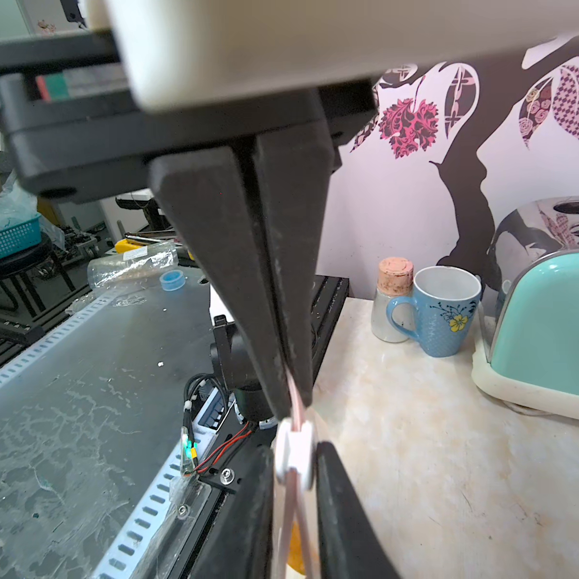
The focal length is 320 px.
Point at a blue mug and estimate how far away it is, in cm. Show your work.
Location: (446, 288)
Edges: (413, 339), (467, 272)
Apparent size = √((467 − 413)² + (339 − 272)²) = 86 px
Actual size ≈ 11.4 cm
Distance = focal length × actual size ÷ apparent size = 320 × 11.4 ÷ 86 = 42.4 cm
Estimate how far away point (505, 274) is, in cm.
38.4
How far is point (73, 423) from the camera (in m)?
0.43
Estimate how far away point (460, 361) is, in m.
0.46
